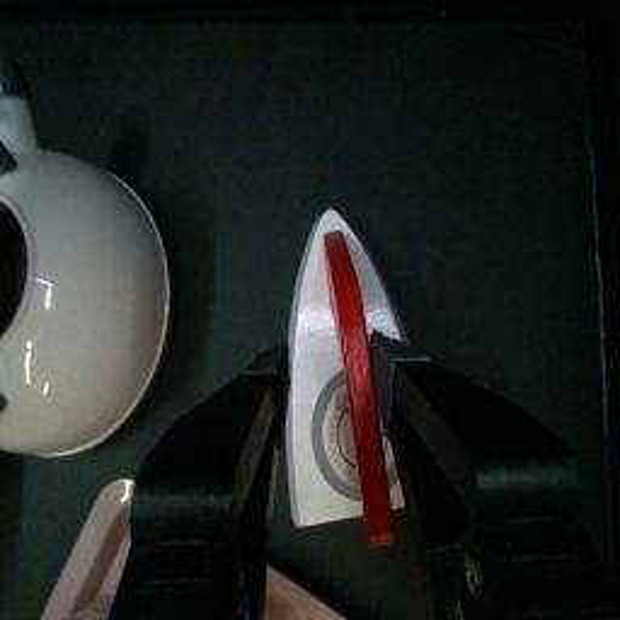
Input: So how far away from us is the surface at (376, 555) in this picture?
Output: 19.5cm
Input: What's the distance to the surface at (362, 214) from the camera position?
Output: 21.2cm
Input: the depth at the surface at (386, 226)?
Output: 21.1cm
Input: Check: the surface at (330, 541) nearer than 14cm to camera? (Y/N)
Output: N
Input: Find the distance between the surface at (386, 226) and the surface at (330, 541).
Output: 13.0cm
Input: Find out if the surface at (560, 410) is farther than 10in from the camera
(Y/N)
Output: N
